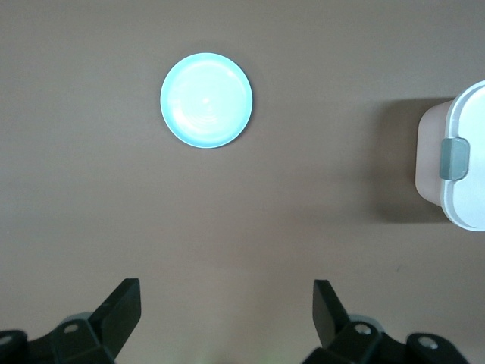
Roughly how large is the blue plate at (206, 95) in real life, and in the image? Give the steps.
True size ≈ 18.4 cm
Edges: (206, 53), (206, 147)
Size in pixels = 147 − 53 = 94 px
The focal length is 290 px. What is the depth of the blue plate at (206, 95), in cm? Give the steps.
Depth = focal length × true size / size in pixels = 290 × 18.4 / 94 = 56.8 cm
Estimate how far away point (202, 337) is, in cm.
68.8
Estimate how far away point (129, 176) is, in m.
0.634
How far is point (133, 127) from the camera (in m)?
0.618
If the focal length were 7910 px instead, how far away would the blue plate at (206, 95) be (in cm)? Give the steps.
Depth = focal length × true size / size in pixels = 7910 × 18.4 / 94 = 1548.3 cm
